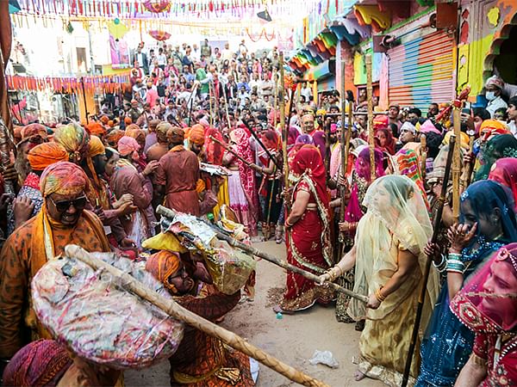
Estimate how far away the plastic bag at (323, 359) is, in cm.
376.7
